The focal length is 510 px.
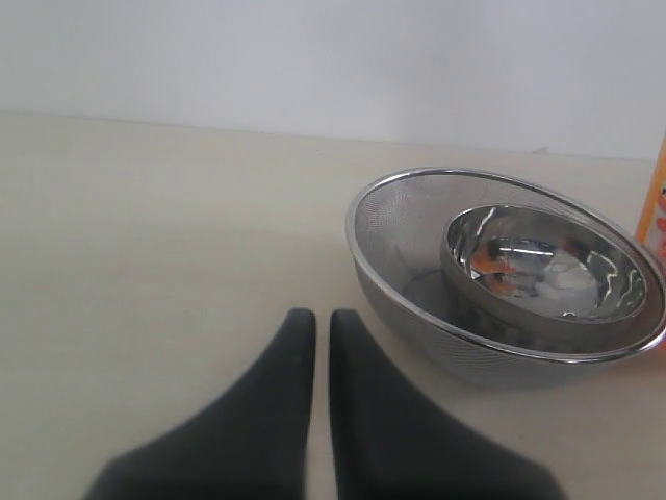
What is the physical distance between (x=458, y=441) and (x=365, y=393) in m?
0.02

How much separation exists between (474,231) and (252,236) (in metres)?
0.20

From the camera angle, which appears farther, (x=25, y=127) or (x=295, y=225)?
(x=25, y=127)

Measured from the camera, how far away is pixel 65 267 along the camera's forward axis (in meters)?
0.42

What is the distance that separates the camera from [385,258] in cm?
43.8

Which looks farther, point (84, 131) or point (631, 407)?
point (84, 131)

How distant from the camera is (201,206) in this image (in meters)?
0.52

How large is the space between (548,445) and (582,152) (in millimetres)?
515

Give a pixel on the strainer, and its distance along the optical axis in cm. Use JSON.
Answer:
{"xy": [395, 208], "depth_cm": 44.1}

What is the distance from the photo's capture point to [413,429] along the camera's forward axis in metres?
0.07

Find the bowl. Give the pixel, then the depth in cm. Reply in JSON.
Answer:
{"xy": [541, 271], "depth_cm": 39.1}

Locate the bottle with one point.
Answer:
[656,199]

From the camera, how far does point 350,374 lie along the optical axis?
85mm

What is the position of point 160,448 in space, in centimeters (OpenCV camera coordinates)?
(-2.0, 2.6, 6.0)

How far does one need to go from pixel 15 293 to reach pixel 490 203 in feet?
1.23

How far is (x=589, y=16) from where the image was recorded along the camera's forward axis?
61.4 centimetres

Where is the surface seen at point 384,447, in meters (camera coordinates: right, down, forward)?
(0.006, 0.026, 0.062)

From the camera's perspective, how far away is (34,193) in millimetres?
514

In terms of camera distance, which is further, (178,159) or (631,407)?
(178,159)

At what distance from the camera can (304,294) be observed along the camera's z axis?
1.383 ft
